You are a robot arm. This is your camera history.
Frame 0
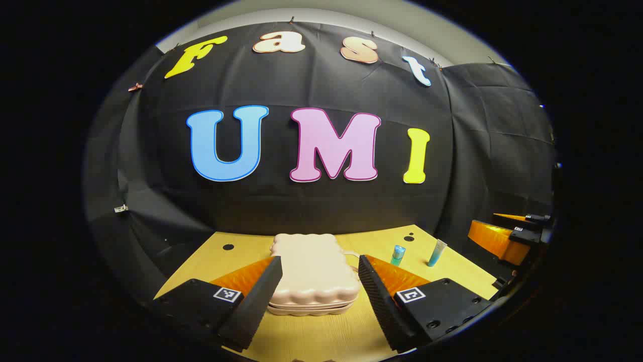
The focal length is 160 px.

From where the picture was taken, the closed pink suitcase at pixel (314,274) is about 329 millimetres away.
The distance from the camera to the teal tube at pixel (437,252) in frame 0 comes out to 412 millimetres.
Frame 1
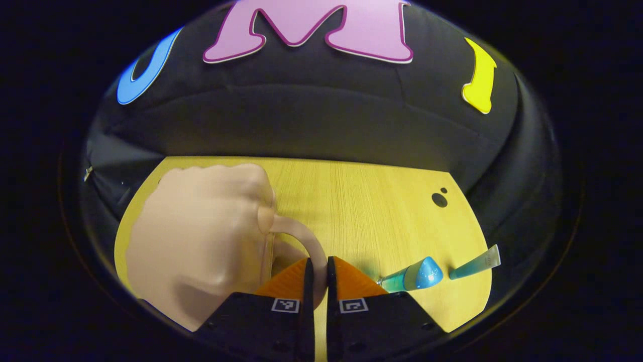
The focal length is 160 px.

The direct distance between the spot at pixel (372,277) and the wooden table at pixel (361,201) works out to 186 millimetres.
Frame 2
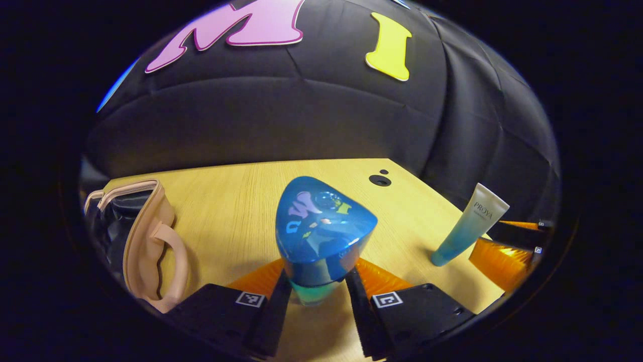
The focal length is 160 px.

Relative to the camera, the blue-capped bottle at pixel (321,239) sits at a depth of 63 millimetres.
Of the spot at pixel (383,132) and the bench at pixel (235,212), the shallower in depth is the bench at pixel (235,212).
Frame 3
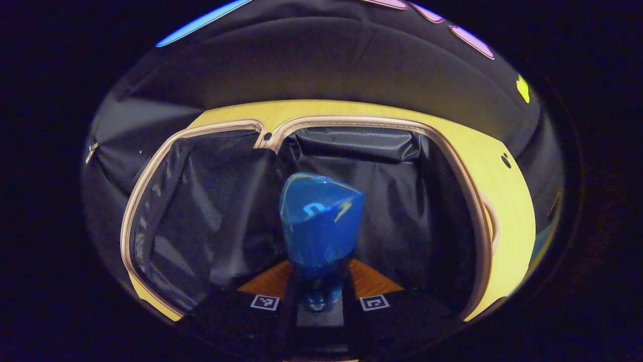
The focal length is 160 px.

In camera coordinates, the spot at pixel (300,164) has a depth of 215 millimetres.
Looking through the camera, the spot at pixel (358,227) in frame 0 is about 737 millimetres away.
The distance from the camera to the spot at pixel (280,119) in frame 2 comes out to 305 millimetres.
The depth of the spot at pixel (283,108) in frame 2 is 288 millimetres.
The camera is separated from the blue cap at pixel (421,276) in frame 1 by 106 millimetres.
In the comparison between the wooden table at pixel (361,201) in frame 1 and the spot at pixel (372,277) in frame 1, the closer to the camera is the spot at pixel (372,277) in frame 1.
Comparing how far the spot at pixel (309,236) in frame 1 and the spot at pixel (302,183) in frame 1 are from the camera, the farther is the spot at pixel (302,183) in frame 1.
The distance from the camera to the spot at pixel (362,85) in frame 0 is 571 millimetres.
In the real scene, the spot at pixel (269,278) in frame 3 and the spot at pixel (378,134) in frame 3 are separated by 215 millimetres, point to point.
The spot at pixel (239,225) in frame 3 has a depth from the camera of 111 millimetres.
